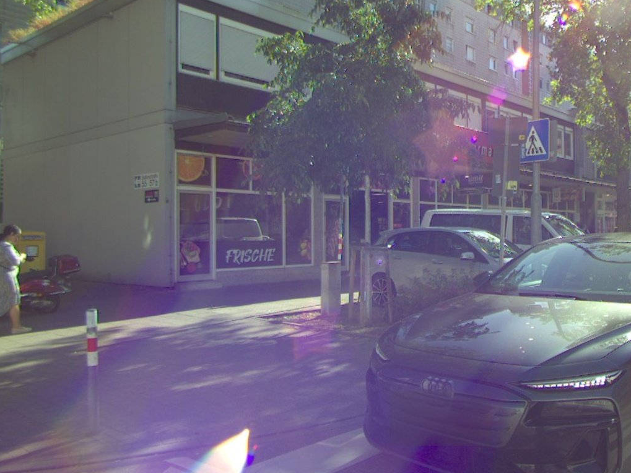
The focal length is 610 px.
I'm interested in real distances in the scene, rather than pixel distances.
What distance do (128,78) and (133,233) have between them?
3.63 m

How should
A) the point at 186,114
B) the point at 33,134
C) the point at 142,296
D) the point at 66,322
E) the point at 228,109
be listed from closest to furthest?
the point at 66,322 → the point at 142,296 → the point at 186,114 → the point at 228,109 → the point at 33,134

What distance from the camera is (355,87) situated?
8.52 m

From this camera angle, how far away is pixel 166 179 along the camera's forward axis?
14593mm

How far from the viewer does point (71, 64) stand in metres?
17.8

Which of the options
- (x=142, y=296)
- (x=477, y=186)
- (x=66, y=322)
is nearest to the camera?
(x=66, y=322)

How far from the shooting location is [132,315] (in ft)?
35.0

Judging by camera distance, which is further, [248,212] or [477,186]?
[477,186]

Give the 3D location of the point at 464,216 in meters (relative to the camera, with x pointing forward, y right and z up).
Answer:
(13.61, 3.41, 0.44)

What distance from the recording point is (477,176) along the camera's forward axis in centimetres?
2161

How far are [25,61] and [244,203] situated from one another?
7780 mm

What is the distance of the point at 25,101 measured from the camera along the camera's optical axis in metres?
20.2

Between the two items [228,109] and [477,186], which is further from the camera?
[477,186]

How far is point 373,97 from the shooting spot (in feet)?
30.1

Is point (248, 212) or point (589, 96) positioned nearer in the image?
point (589, 96)

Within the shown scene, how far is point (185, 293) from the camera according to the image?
13.2 metres

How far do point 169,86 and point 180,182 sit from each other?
6.94ft

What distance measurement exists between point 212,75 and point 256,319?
24.5ft

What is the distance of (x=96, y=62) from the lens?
1672 cm

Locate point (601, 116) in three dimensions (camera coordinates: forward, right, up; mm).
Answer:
(16707, 8334, 3377)

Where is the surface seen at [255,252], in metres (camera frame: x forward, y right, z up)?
(16.38, -1.51, -0.40)

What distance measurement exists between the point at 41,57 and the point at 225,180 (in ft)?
25.5

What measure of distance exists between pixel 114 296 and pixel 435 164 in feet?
23.7
